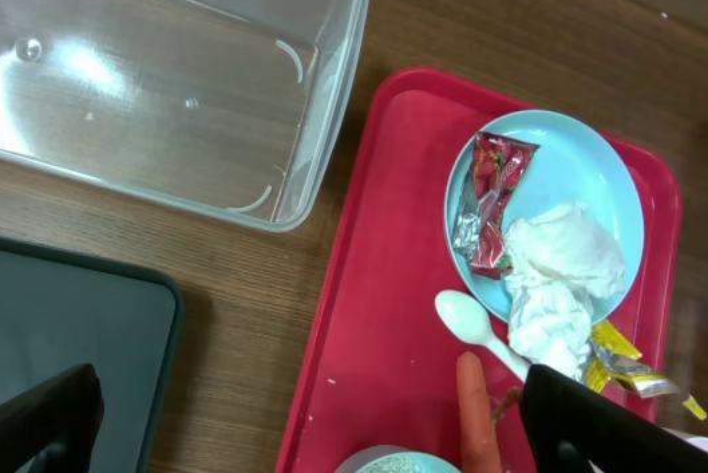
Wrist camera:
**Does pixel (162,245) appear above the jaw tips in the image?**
Yes.

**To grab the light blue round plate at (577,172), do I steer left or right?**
Right.

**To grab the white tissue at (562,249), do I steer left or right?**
Right.

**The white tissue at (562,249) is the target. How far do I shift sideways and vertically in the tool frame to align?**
Right 18.5 cm / down 8.1 cm.

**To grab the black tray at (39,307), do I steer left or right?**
Left.

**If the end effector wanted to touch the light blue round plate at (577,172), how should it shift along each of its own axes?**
Right 23.1 cm / down 4.7 cm / forward 29.5 cm.

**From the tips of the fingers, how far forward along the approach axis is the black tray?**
Approximately 17.1 cm.

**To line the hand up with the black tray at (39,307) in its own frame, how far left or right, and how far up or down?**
Left 18.8 cm / down 10.3 cm.

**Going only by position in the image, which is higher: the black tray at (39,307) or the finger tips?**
The black tray at (39,307).

